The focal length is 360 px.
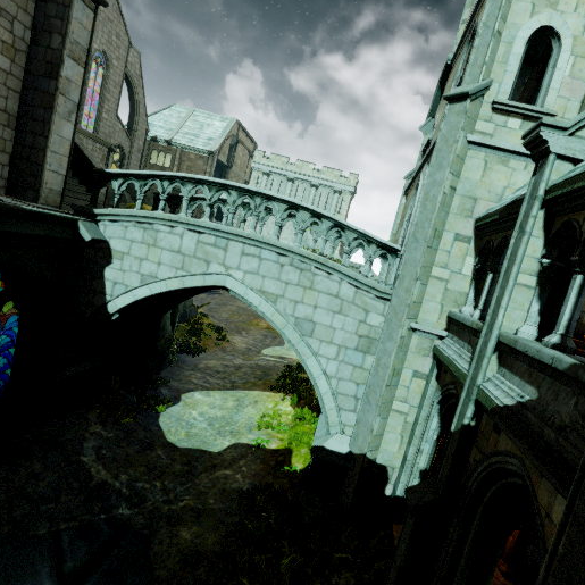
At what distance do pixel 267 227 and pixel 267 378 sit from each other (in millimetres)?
33300

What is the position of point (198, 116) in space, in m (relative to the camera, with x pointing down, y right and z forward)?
(-23.39, -12.37, 50.47)

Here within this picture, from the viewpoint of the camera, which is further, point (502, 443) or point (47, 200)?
point (47, 200)

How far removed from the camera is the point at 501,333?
18.3 ft

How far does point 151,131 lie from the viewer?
160 feet

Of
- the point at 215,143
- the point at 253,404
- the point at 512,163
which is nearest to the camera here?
the point at 512,163

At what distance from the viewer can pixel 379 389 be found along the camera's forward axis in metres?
9.04

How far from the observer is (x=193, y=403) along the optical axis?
47.2 ft

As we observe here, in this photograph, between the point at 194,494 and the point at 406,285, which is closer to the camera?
the point at 406,285

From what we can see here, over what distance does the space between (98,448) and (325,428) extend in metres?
6.18

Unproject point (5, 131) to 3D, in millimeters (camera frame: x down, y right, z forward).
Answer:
(-4373, -7789, 10726)

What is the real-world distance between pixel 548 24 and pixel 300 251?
25.8ft

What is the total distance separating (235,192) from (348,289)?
13.5 feet

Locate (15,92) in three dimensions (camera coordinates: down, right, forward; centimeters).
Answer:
(-542, -750, 1073)

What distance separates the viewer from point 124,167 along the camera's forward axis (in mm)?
38952

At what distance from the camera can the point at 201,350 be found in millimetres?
20650

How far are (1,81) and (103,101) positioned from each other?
28.1m

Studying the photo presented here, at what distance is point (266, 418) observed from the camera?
13.9 metres

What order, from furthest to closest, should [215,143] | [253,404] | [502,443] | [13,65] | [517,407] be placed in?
1. [215,143]
2. [253,404]
3. [13,65]
4. [502,443]
5. [517,407]

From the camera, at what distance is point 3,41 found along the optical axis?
1014cm

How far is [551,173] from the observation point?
17.7ft

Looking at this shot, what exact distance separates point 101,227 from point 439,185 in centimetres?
920

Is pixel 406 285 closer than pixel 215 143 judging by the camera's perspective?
Yes
